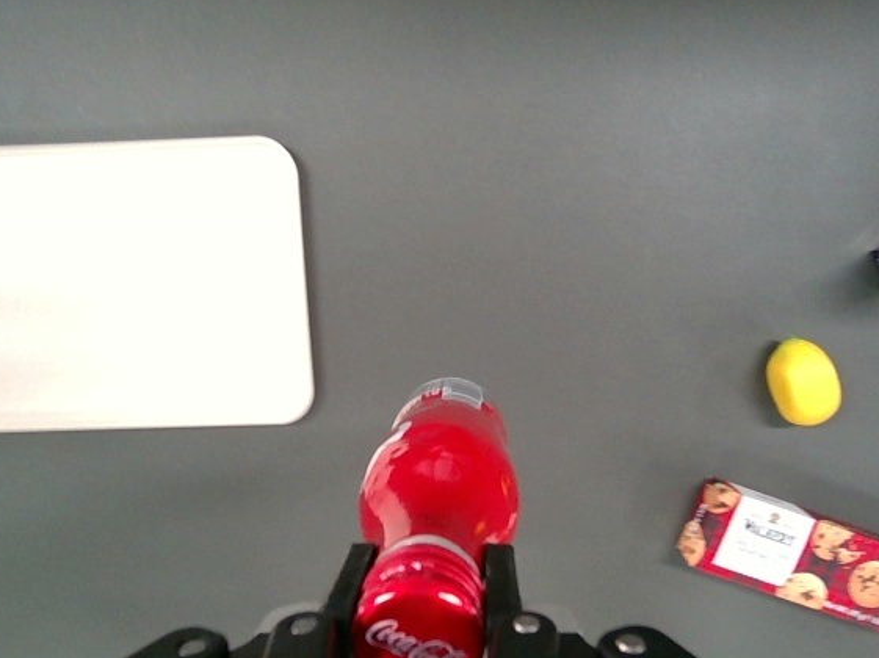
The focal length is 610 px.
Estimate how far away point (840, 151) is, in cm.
55.1
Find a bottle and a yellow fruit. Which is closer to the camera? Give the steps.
Bottle: pixel (441, 491), depth ~ 17.9 cm
Yellow fruit: pixel (803, 378), depth ~ 53.9 cm
Compare the depths: 17.9 < 53.9
Closer to the camera: bottle
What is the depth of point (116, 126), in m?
0.555
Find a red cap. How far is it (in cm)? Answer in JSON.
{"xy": [419, 613], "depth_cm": 12.7}
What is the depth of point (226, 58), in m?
0.545
